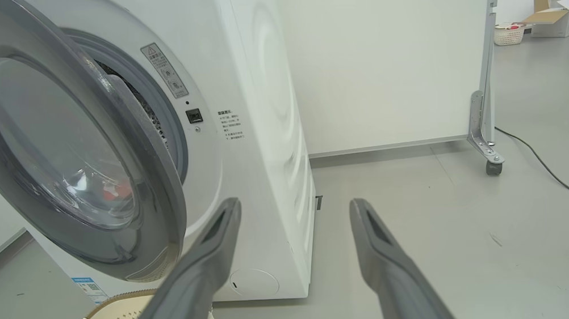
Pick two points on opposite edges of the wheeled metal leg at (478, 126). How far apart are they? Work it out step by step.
True span ≈ 24.6 cm
Endpoints: (470, 99), (494, 175)
Span in pixels = √((494 - 470)² + (175 - 99)²) = 80 px
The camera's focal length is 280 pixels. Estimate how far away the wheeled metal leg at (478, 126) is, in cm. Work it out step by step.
Distance from the camera = focal length · true span / span in pixels = 280 · 24.6 / 80 = 86.1 cm
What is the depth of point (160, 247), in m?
0.381
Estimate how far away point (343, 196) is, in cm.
91.2
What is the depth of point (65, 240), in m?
0.494
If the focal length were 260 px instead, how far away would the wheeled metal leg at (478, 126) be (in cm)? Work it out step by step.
Distance from the camera = focal length · true span / span in pixels = 260 · 24.6 / 80 = 80.0 cm
